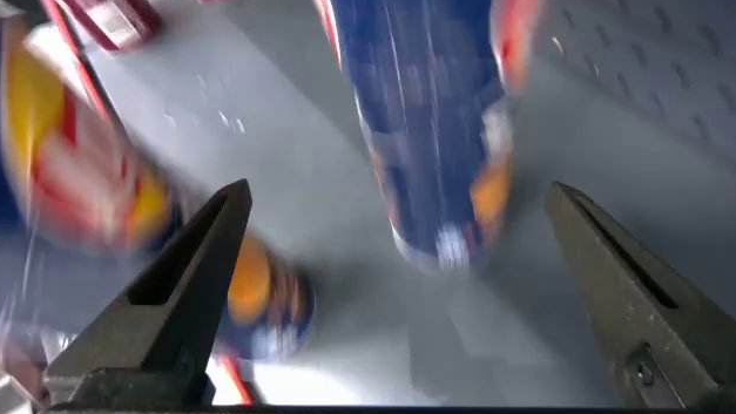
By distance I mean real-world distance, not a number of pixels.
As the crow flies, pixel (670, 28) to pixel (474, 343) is 0.190 m.
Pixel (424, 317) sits 0.208 m from the camera.
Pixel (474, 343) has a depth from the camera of 0.199 m.
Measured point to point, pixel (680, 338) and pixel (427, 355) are 0.145 m apart.
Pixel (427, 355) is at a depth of 0.200 m.
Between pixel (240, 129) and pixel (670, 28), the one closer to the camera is pixel (670, 28).
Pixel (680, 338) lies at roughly 0.068 m from the camera.
